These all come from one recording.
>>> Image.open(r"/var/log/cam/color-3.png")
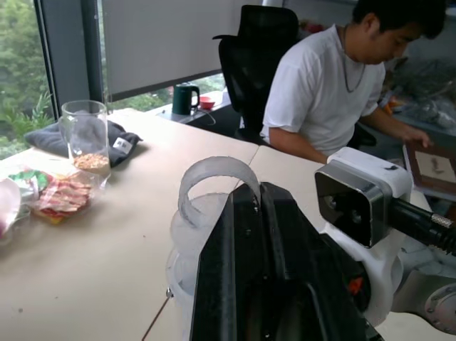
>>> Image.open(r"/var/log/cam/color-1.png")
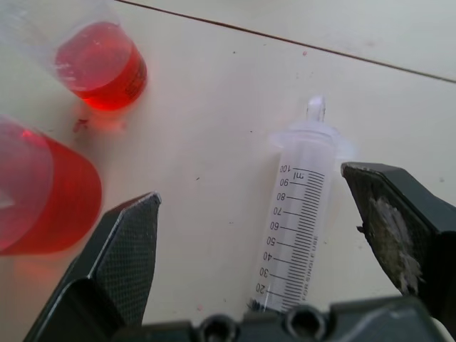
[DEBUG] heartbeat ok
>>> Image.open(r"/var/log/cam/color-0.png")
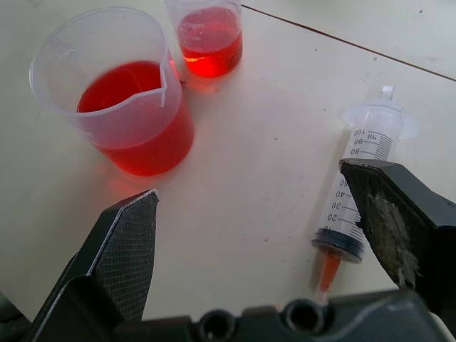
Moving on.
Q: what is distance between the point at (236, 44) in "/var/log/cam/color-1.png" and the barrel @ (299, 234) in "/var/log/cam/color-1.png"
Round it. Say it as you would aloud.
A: six inches
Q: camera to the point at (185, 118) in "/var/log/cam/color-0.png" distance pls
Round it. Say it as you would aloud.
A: nine inches
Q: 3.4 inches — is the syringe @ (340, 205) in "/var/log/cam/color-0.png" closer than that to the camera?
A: no
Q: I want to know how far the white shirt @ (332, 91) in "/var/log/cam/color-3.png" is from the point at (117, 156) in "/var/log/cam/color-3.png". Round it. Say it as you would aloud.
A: twenty-eight inches
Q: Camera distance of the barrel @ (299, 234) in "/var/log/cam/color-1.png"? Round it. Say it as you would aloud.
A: six inches
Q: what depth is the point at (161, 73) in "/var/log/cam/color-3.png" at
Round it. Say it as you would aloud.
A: forty-one inches
